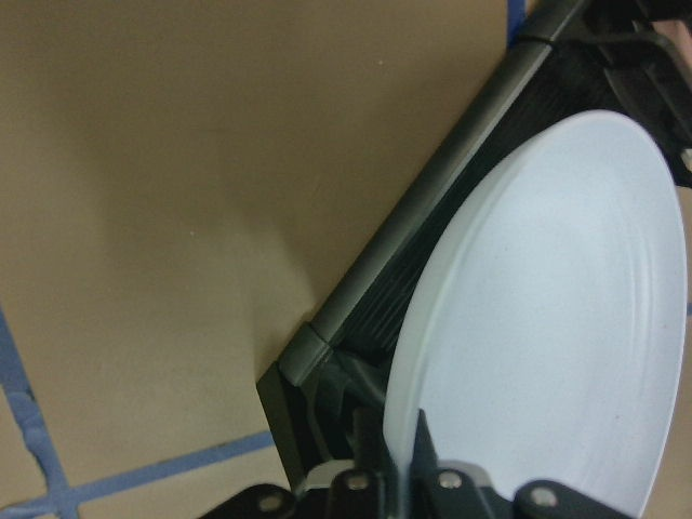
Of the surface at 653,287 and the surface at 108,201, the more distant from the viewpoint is the surface at 653,287.
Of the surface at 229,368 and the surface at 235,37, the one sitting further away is the surface at 229,368.
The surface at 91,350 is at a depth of 21.4 cm.
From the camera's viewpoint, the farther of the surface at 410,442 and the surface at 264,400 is the surface at 264,400.
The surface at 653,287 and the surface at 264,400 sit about 18.9 cm from each other.
